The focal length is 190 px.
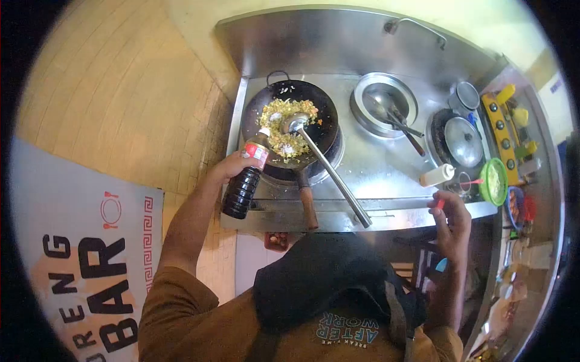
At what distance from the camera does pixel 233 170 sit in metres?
0.45

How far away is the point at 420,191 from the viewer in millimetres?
656

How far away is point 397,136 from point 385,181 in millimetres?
218

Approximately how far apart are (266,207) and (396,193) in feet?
1.74

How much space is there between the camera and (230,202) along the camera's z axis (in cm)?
47.1

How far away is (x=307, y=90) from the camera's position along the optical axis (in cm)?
68.3

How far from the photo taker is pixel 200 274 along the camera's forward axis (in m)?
0.81

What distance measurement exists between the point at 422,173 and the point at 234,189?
0.73m

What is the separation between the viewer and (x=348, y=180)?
699mm

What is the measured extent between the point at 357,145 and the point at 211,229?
35.24 inches

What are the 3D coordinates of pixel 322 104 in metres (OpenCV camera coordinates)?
(0.104, -0.287, 0.672)

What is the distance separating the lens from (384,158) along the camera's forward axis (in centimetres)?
70.4

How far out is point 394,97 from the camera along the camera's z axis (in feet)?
2.27

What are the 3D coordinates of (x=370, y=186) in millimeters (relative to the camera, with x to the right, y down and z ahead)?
(296, 30, 683)

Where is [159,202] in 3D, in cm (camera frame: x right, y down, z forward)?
(-54.5, 9.4, 60.0)

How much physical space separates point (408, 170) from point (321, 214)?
16.36 inches

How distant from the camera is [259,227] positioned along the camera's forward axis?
1.34m
